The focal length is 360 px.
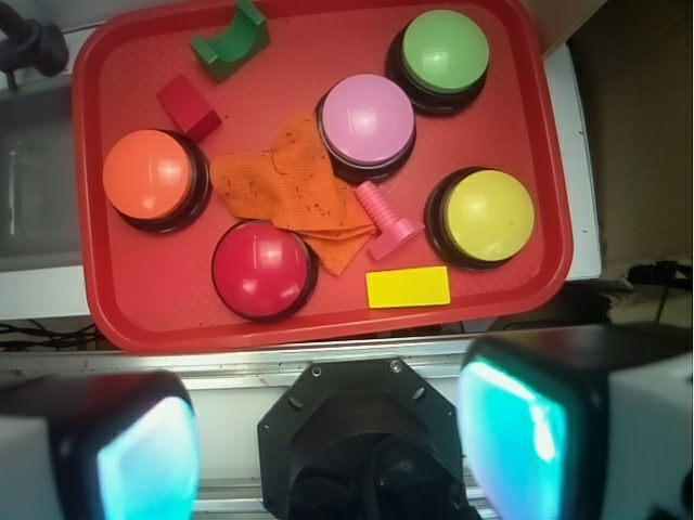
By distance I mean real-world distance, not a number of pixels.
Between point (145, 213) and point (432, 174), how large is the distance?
0.24 metres

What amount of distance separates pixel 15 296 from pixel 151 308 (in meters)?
0.14

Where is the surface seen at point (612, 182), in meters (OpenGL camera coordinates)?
(0.258, 0.075, -0.307)

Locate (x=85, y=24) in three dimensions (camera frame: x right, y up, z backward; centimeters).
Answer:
(-22.8, 22.5, -30.3)

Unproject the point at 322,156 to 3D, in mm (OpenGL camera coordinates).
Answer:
(-5, 82, -271)

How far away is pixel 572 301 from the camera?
1.071ft

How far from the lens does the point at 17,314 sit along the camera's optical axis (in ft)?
1.01

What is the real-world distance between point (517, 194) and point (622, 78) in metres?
0.16

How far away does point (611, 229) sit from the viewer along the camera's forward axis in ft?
1.02

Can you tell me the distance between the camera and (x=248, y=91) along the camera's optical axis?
1.008 feet

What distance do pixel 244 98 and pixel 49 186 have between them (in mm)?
201

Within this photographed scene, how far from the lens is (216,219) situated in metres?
0.30

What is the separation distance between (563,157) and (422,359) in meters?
0.23

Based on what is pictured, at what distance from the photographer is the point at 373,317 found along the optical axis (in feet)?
0.97

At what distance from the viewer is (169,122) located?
0.30 m

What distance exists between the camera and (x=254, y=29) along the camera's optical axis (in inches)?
11.45

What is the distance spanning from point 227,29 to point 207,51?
0.04 m

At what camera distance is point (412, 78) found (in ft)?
0.94
